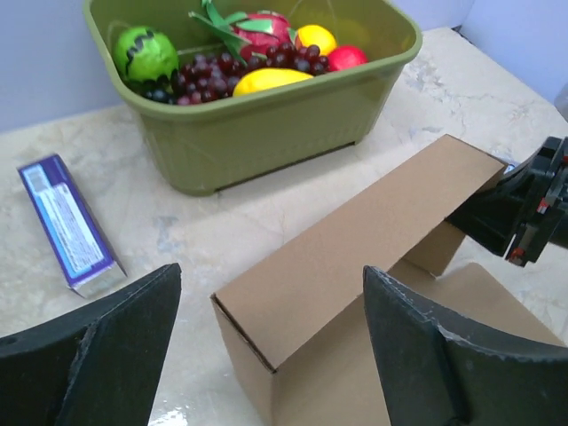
Figure out whether the purple packet lies left or right of the hand.
Answer: Left.
What depth would a depth sensor at the camera report for the purple packet? Report lengths in millimetres. A rough figure will do.
Answer: 382 millimetres.
Camera view: the tub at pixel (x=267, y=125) left or right of the gripper?
Answer: Left.
